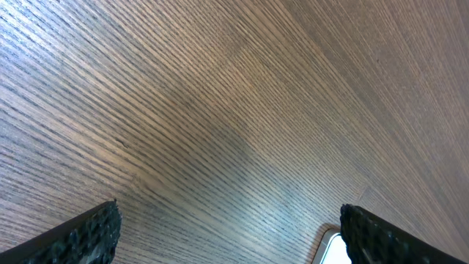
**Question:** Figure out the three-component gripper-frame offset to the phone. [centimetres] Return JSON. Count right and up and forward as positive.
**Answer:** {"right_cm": 8.2, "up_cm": -9.8, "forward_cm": 5.8}

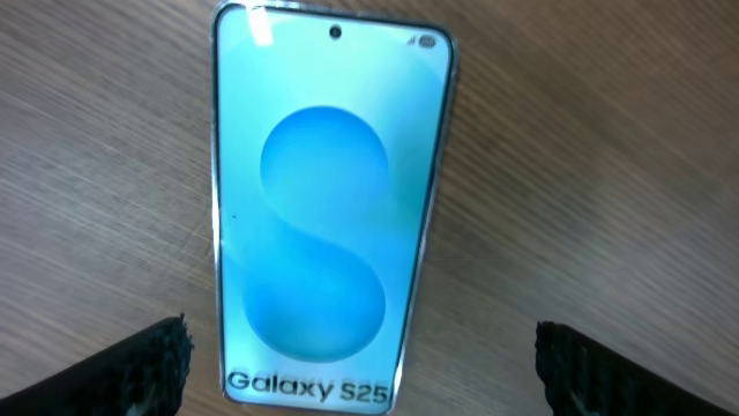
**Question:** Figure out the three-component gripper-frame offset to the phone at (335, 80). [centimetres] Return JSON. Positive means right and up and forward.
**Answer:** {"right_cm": -1.0, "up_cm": 5.7, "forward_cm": 4.6}

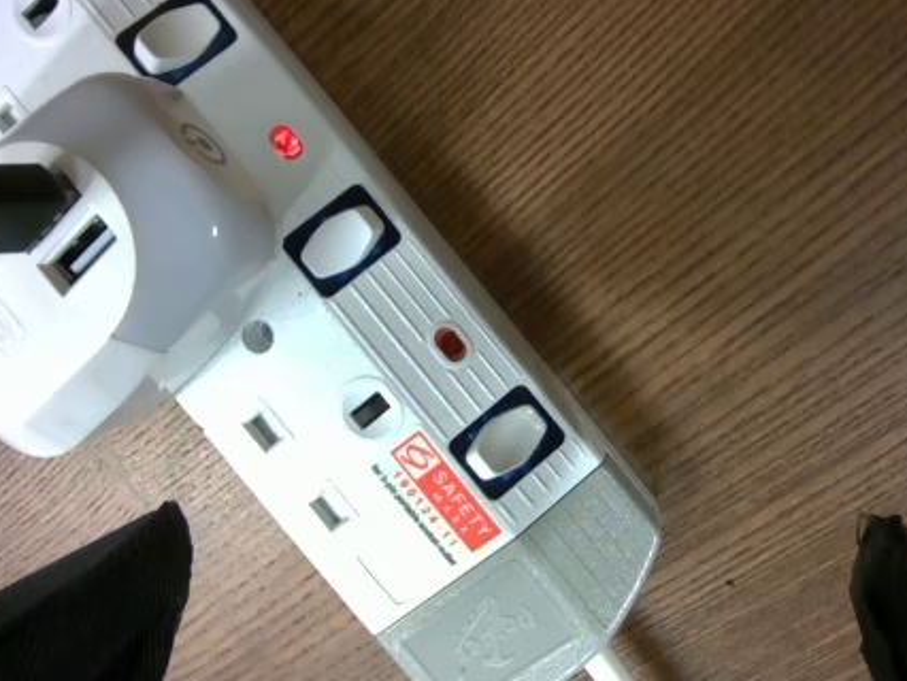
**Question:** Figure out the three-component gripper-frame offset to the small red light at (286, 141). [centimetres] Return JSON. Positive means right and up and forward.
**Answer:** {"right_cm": -4.9, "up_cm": 4.1, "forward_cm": 7.1}

